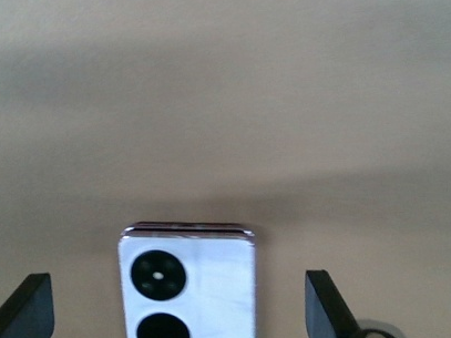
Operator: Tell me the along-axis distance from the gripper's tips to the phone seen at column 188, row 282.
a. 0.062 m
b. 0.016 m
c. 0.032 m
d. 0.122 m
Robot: a
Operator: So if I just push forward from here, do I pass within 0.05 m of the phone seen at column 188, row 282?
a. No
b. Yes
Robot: b
